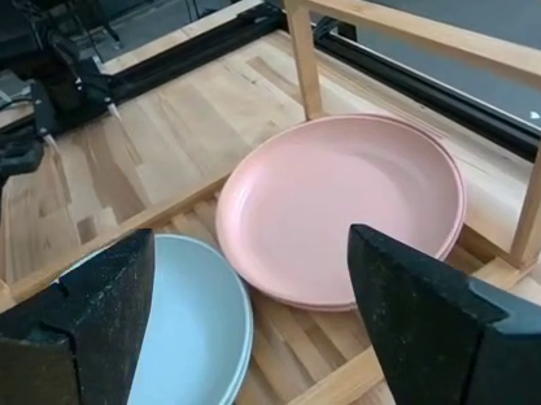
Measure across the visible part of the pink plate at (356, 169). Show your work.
Physical span ≈ 18.7 cm
Opposite edges: (233, 265), (445, 150)
Span in the image = √((445 - 233)² + (265 - 150)²) = 241 px
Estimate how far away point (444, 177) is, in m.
0.317
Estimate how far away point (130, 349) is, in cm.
8.4
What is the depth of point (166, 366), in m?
0.321
